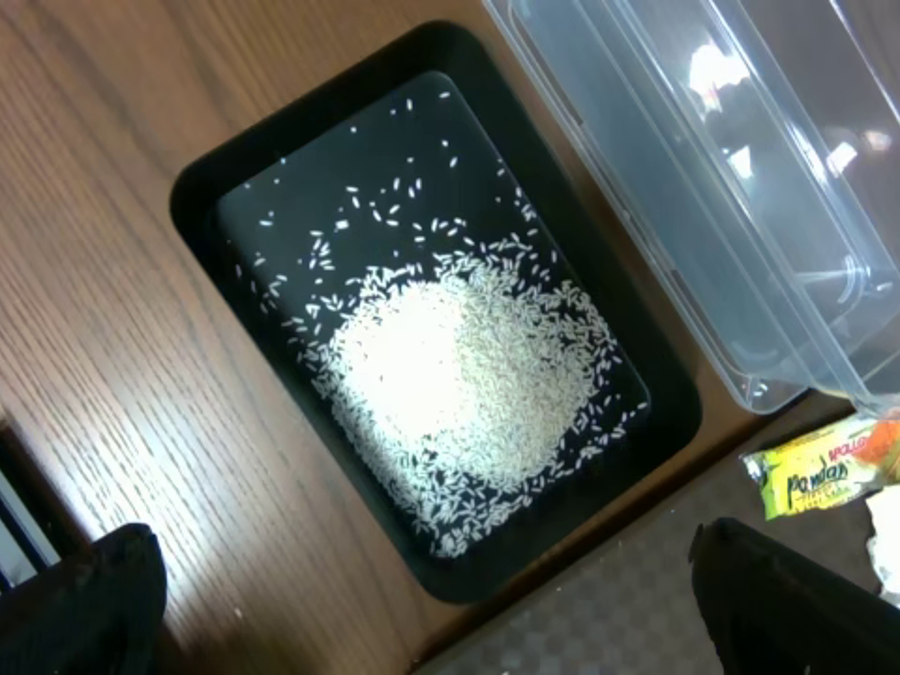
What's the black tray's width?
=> 19.8 cm
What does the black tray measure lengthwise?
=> 28.9 cm
